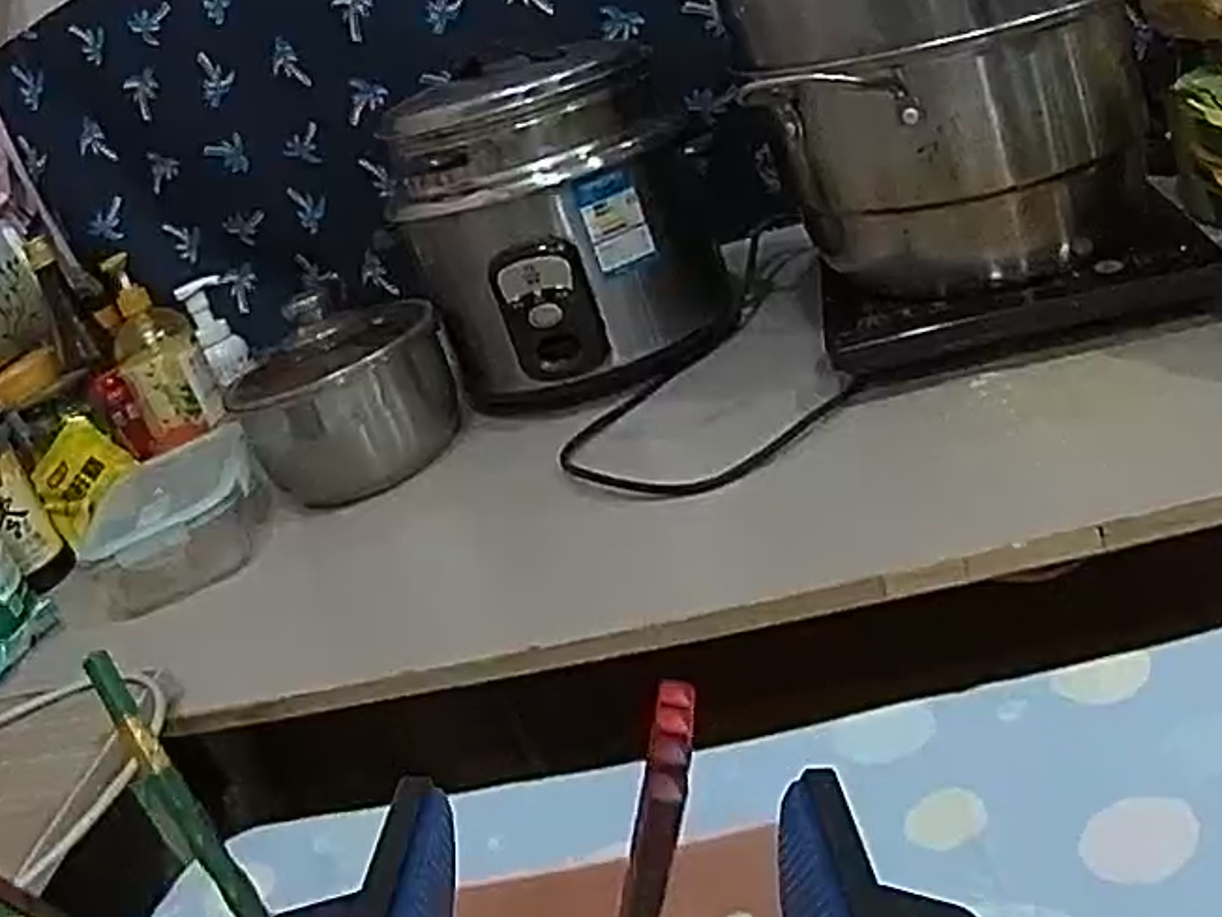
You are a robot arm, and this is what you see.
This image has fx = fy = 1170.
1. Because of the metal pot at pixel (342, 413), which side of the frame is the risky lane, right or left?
left
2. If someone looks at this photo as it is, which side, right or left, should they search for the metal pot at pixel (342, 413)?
left
